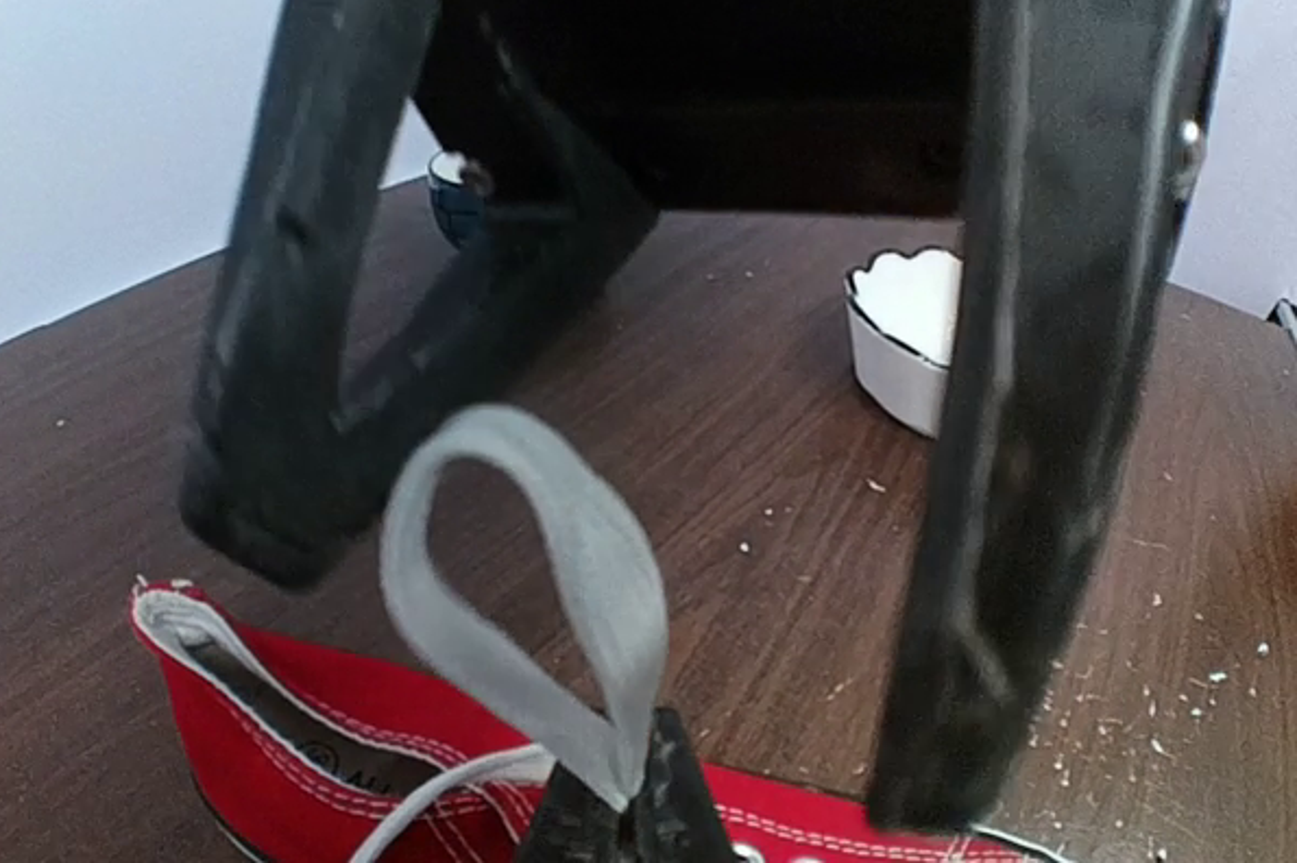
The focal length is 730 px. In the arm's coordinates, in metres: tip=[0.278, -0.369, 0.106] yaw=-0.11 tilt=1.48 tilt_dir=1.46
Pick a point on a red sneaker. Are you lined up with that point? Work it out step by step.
Red sneaker: at (306, 737)
Spot straight below the gripper: below the picture
Gap right in the picture ≈ -0.062 m
Gap up in the picture ≈ 0.014 m
Picture right, in the arm's axes = (cos(yaw), sin(yaw)) = (cos(-0.11), sin(-0.11)) = (0.994, -0.110)
Picture up, in the arm's axes = (-sin(yaw), cos(yaw)) = (0.110, 0.994)
Move = gap right × picture right + gap up × picture up = -0.062 × (0.994, -0.110) + 0.014 × (0.110, 0.994) = (-0.060, 0.021) m
Target = tip + move = (0.278, -0.369) + (-0.060, 0.021) = (0.218, -0.348) m
Length of the move = √((-0.060)² + 0.021²) = 0.064 m
Lined up (within 0.02 m)? 0.064 ≥ 0.02, so no
